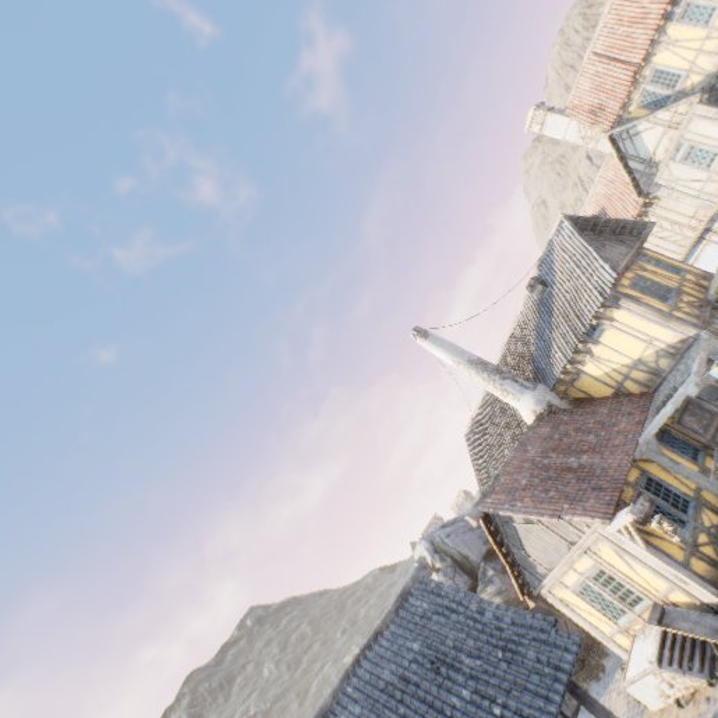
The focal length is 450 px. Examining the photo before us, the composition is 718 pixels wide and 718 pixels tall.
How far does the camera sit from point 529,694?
7.88 metres

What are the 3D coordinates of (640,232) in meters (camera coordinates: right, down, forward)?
(12.19, -5.52, 18.63)

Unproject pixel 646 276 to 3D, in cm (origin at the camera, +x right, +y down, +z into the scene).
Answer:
(1077, -312, 1623)

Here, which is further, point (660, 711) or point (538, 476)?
point (538, 476)

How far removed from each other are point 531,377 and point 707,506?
24.8ft

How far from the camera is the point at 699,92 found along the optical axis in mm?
18020

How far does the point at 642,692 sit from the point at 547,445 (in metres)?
6.65

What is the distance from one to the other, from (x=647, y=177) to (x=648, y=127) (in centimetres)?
234

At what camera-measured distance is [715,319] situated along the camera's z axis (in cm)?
1462

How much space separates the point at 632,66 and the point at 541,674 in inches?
956

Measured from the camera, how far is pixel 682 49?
18533 mm

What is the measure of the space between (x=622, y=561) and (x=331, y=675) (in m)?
75.6

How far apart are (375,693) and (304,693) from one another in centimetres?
8111

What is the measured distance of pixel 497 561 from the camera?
19137 millimetres

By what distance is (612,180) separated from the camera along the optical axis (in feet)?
80.1

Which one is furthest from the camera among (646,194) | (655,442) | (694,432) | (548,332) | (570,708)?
(646,194)

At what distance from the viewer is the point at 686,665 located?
402 inches

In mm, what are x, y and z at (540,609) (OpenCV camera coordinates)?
(7052, 9568, 17687)

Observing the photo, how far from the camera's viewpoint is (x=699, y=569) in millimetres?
11150

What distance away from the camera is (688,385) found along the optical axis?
11921 millimetres

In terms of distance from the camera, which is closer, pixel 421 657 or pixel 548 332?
pixel 421 657

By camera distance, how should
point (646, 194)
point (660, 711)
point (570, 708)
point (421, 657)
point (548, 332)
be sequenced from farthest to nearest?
1. point (646, 194)
2. point (548, 332)
3. point (660, 711)
4. point (421, 657)
5. point (570, 708)

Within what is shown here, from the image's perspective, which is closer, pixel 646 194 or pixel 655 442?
pixel 655 442
